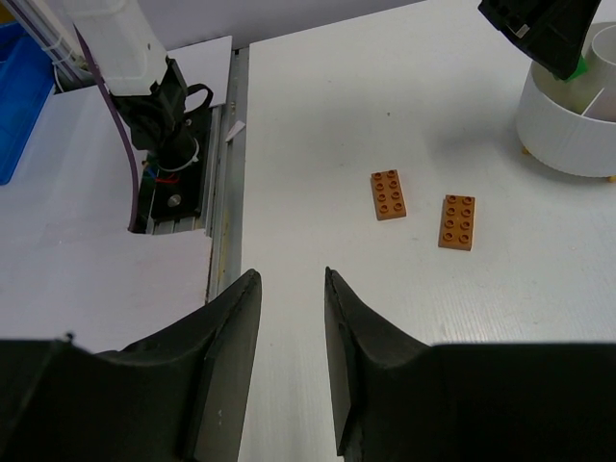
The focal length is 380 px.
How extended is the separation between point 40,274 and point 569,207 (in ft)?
2.16

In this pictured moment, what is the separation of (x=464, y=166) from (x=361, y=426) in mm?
442

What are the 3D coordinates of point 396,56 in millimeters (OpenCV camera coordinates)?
(135, -278, 578)

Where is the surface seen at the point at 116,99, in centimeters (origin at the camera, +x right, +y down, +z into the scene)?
(-21.7, -15.5, 42.3)

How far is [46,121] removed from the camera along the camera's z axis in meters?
0.70

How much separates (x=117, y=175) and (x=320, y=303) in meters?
0.39

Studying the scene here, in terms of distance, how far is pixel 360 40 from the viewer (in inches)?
24.30

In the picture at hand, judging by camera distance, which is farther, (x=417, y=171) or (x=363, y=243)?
(x=417, y=171)

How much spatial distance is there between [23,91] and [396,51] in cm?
66.7

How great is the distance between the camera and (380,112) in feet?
1.72

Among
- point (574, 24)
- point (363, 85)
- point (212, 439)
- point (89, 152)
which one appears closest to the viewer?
point (212, 439)

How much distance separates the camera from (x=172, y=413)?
0.186ft

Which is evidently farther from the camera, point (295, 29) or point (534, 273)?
point (295, 29)

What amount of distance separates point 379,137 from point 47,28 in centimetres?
61.3

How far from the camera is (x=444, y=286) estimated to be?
15.09 inches

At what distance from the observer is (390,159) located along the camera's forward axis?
0.48 m

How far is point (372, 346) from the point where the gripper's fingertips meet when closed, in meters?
0.08

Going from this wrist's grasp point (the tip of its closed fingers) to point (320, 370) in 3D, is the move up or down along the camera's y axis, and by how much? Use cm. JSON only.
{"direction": "down", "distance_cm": 11.4}

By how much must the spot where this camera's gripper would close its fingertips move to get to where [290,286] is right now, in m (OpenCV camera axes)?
(-0.014, 0.039, 0.272)

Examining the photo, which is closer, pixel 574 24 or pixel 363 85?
pixel 574 24

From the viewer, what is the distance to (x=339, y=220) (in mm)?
450

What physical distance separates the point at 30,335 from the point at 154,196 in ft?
0.75

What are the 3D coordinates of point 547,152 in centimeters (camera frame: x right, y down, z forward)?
(25.3, -8.9, 39.5)

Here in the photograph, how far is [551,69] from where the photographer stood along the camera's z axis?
33.0cm

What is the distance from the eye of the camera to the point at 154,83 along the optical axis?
41.6 cm

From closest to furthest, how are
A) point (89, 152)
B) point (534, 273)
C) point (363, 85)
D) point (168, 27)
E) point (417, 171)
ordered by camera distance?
point (534, 273)
point (417, 171)
point (363, 85)
point (89, 152)
point (168, 27)

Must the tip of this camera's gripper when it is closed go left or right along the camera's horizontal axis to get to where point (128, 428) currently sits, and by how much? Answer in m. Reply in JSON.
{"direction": "left", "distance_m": 0.017}
